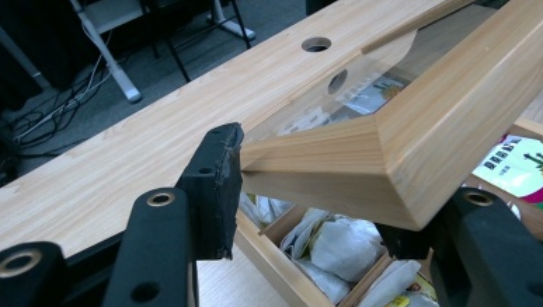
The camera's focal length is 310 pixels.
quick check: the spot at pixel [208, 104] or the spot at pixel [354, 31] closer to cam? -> the spot at pixel [208, 104]
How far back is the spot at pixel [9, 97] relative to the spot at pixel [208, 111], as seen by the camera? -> 52.0 inches
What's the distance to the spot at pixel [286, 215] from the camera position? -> 8.6 inches
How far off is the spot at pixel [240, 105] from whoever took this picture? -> 17.0 inches
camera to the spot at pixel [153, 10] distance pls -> 57.1 inches
